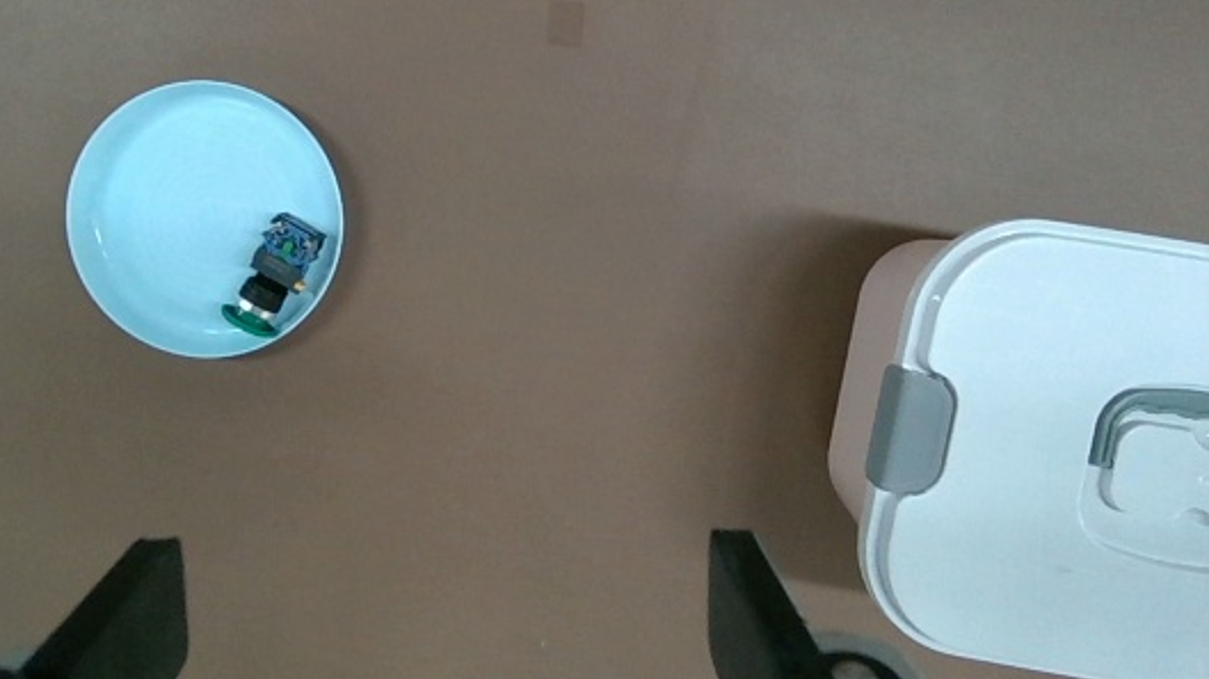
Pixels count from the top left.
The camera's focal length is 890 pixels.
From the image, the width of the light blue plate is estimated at 7.2 inches.
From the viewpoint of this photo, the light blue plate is 23.7 inches away.
